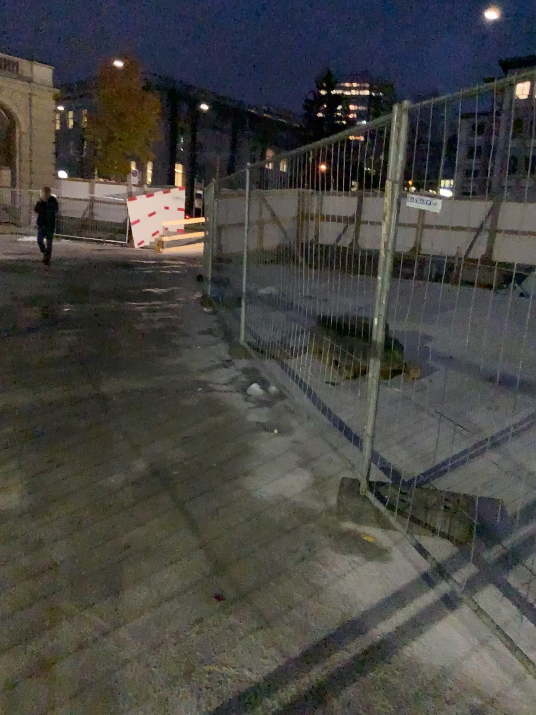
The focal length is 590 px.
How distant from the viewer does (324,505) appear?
3115 millimetres

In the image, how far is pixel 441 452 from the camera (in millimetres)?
3832

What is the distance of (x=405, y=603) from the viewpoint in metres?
2.35

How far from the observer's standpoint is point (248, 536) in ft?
9.13

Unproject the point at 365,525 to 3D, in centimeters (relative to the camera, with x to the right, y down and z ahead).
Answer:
(49, 86, 292)

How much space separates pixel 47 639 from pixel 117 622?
0.24m

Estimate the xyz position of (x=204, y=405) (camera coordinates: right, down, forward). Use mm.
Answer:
(-482, 423, 4531)

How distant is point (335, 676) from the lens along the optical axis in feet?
6.50

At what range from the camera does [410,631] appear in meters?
2.20

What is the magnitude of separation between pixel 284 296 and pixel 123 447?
6.06 feet

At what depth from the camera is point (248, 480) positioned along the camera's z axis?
3357mm

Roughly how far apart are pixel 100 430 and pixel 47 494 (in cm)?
91

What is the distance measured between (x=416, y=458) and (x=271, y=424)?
1.04 m

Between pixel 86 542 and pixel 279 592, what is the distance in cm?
90

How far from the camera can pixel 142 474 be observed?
132 inches

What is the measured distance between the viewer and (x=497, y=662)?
2053 millimetres

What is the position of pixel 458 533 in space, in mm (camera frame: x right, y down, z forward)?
(900, 867, 2797)

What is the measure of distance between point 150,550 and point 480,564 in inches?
56.9
